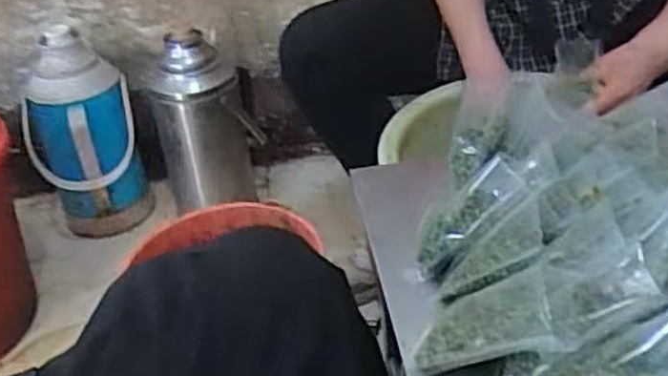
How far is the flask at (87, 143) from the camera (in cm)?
133.2
